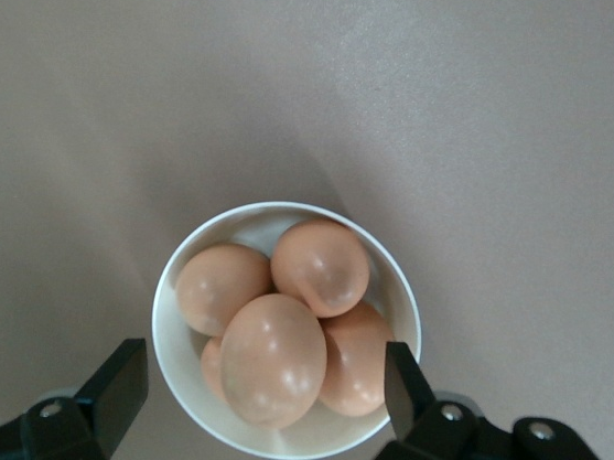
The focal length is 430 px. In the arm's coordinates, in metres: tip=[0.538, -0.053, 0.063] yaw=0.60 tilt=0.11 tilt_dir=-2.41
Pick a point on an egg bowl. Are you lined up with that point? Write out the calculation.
Egg bowl: at (323, 432)
Where the gripper would land: (270, 352)
Offset right in the image ≈ 0.020 m
Offset up in the image ≈ -0.055 m
Image right, in the arm's axes = (cos(yaw), sin(yaw)) = (cos(0.60), sin(0.60)) = (0.825, 0.565)
Image up, in the arm's axes = (-sin(yaw), cos(yaw)) = (-0.565, 0.825)
Move = offset right · image right + offset up · image up = 0.020 · (0.825, 0.565) + (-0.055) · (-0.565, 0.825) = (0.048, -0.034) m
Goal = tip + move = (0.538, -0.053) + (0.048, -0.034) = (0.586, -0.087) m
Length of the move = √(0.048² + (-0.034)²) = 0.059 m
Lined up (within 0.02 m)? 0.059 ≥ 0.02, so no
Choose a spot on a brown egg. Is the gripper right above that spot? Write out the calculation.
Brown egg: at (275, 352)
Where the gripper would land: (270, 352)
Offset right in the image ≈ 0.003 m
Offset up in the image ≈ 0.003 m
Image right, in the arm's axes = (cos(yaw), sin(yaw)) = (cos(0.60), sin(0.60)) = (0.825, 0.565)
Image up, in the arm's axes = (-sin(yaw), cos(yaw)) = (-0.565, 0.825)
Move = offset right · image right + offset up · image up = 0.003 · (0.825, 0.565) + 0.003 · (-0.565, 0.825) = (0.001, 0.004) m
Goal = tip + move = (0.538, -0.053) + (0.001, 0.004) = (0.539, -0.049) m
Length of the move = √(0.001² + 0.004²) = 0.004 m
Lined up (within 0.02 m)? 0.004 < 0.02, so yes
